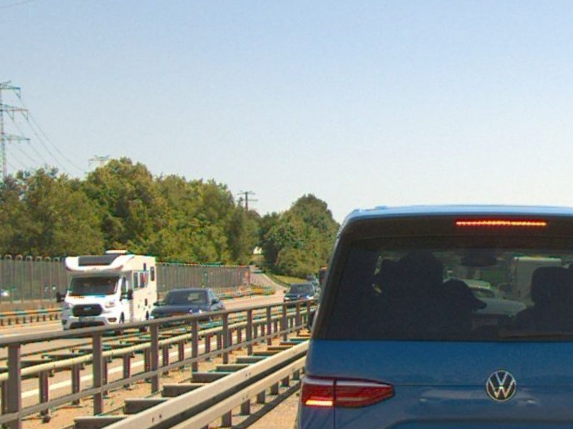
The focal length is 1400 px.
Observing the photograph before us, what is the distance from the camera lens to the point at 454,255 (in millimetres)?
6098

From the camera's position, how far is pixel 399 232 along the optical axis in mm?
6158

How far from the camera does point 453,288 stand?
623cm

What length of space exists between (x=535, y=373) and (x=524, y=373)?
5cm

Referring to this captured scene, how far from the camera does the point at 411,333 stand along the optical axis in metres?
6.03

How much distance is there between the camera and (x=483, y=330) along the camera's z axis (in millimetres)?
6187

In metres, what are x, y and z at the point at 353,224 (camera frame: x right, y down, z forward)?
(0.30, 0.04, 6.32)

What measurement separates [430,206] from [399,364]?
1025 millimetres

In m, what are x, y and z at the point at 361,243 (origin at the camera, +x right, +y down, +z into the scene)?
(0.32, 0.12, 6.10)

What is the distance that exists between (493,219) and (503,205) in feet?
1.64

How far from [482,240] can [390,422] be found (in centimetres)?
85

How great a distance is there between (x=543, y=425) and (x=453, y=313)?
614mm

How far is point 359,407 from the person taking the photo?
6101 mm

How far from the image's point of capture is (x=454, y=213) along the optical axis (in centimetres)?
601

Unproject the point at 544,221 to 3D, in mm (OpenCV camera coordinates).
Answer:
(1109, 26, 5988)

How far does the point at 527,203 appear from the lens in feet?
20.8

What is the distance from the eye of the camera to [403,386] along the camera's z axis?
5.97m
